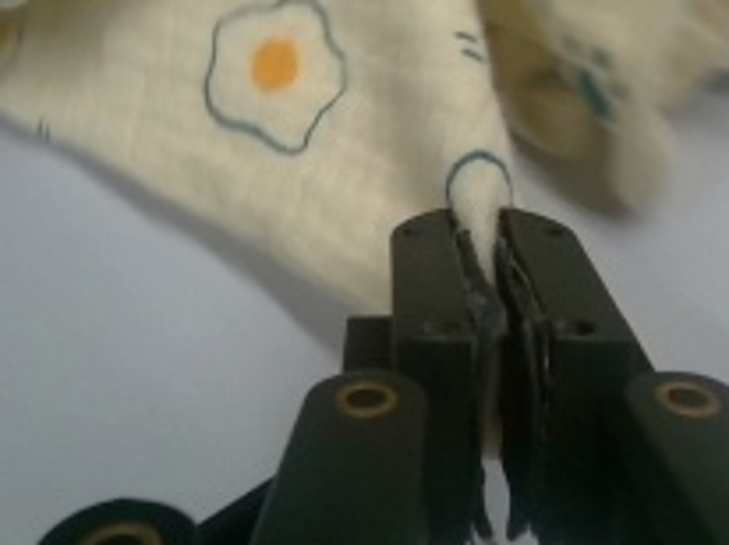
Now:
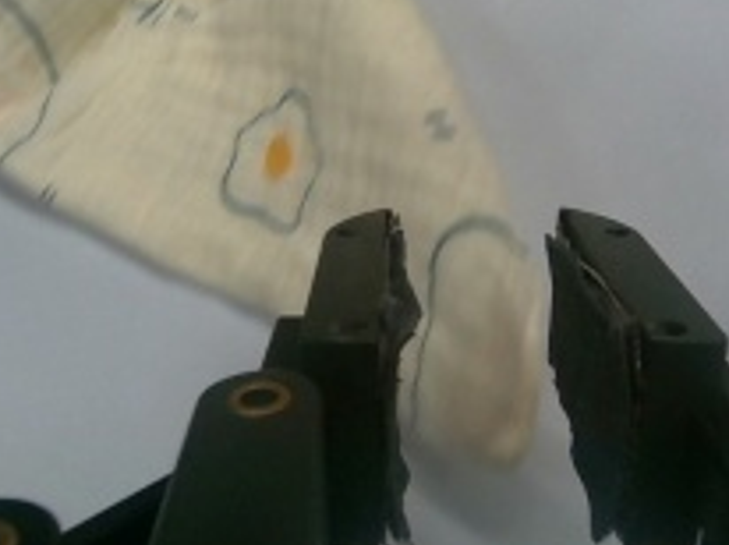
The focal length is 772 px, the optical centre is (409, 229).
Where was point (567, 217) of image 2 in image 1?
on the gripper
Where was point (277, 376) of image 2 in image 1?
on the gripper
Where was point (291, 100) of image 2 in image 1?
moved
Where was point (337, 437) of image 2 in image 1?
on the gripper
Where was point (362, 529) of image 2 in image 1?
on the gripper
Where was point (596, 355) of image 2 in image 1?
on the gripper
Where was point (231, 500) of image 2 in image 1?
on the gripper
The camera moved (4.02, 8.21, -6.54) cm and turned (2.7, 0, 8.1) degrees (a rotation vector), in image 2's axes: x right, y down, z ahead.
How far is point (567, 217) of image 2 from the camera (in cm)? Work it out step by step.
In image 1: it moves with the camera, so can't triangulate
Depth ~ 10.3 cm
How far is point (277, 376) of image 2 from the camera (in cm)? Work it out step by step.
In image 1: it moves with the camera, so can't triangulate
Depth ~ 7.3 cm
